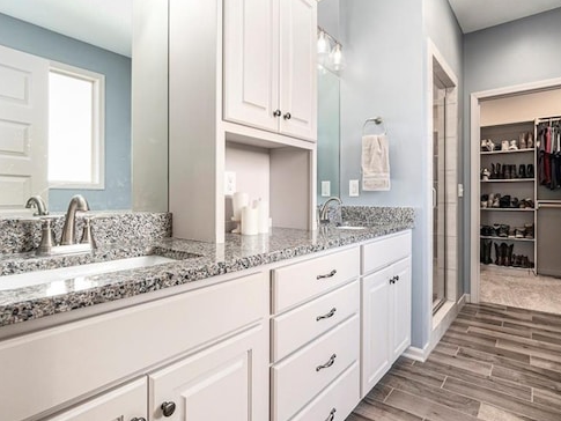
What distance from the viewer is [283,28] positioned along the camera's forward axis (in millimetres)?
1610

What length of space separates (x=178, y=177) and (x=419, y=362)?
1906mm

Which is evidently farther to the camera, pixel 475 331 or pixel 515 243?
pixel 515 243

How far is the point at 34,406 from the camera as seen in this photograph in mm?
588

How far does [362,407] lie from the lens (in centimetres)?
170

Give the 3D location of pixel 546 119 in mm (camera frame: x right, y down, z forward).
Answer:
(3743, -1278, 4491)

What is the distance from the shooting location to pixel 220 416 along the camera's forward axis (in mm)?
918

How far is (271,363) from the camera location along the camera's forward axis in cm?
109

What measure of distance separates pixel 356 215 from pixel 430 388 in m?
1.17

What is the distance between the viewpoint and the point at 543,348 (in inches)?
90.7

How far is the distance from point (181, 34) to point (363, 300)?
58.3 inches

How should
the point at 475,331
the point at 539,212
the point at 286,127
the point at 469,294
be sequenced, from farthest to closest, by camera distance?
the point at 539,212, the point at 469,294, the point at 475,331, the point at 286,127

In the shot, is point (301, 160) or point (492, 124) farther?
point (492, 124)

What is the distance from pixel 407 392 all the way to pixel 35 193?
1993mm

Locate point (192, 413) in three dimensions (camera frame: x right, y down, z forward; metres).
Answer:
(-0.22, 0.51, 0.85)

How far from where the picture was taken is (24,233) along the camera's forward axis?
109cm

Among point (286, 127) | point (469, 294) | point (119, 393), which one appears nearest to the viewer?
point (119, 393)

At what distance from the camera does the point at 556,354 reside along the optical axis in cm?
222

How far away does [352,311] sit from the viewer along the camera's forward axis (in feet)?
4.97

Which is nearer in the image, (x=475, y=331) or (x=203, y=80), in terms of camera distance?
(x=203, y=80)

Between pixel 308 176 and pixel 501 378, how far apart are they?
167 cm

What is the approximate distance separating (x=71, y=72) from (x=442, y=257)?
2.99 m

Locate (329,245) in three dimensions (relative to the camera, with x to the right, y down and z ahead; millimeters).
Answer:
(198, 142, 1330)
